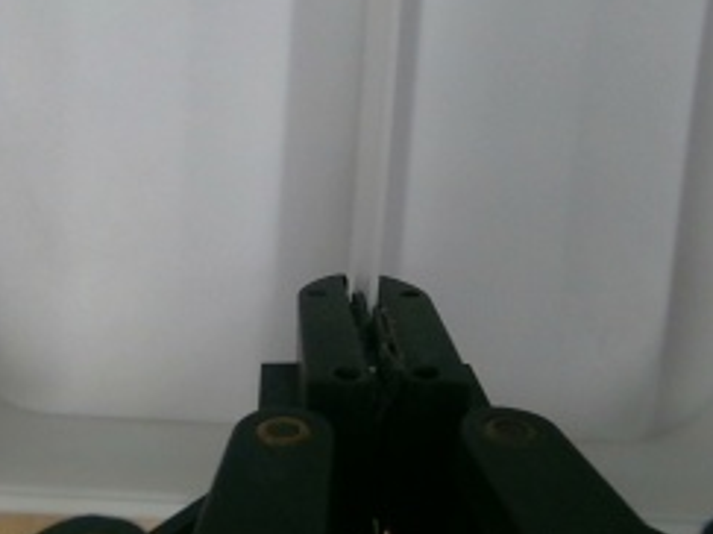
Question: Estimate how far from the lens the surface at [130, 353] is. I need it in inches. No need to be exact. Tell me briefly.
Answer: Depth: 7 inches.

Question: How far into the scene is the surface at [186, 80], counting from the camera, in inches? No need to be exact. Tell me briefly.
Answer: It's about 7 inches away.

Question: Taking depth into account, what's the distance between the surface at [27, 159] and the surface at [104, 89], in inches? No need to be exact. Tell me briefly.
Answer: Roughly 1 inch in a straight line.

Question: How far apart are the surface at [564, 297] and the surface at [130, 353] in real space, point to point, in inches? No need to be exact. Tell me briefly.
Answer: Looks like 5 inches.

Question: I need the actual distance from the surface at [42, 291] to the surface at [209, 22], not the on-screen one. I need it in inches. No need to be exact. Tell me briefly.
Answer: Looks like 3 inches.

